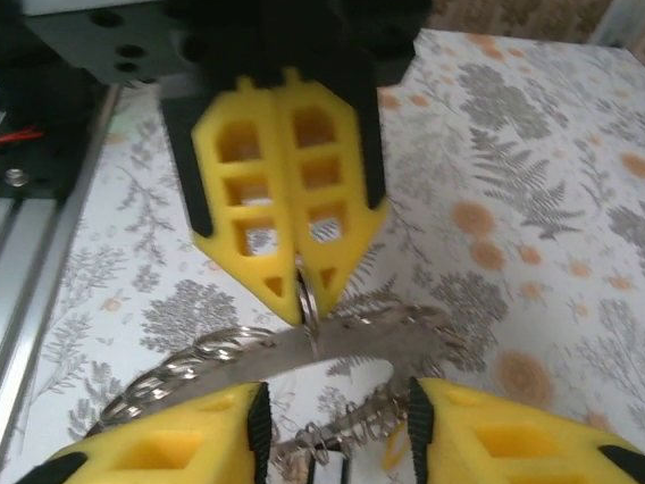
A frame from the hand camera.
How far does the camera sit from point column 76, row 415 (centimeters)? 25.2
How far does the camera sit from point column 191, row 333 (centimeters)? 29.1
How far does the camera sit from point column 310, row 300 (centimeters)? 12.3
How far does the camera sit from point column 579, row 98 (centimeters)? 55.1
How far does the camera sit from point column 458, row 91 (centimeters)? 51.9
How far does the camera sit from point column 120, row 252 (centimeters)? 32.2
